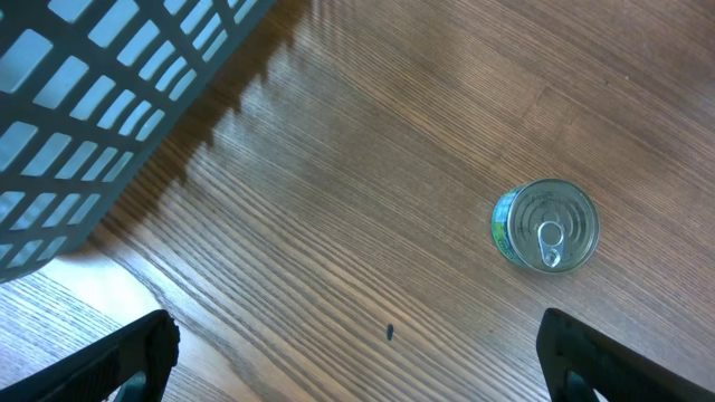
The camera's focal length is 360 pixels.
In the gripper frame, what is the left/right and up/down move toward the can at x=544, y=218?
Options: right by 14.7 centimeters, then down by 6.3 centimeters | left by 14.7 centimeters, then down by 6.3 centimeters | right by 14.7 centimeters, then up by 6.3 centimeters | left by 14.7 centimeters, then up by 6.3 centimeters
right by 14.7 centimeters, then down by 6.3 centimeters
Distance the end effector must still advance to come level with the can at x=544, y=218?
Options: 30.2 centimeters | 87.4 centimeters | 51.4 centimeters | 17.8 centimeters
17.8 centimeters
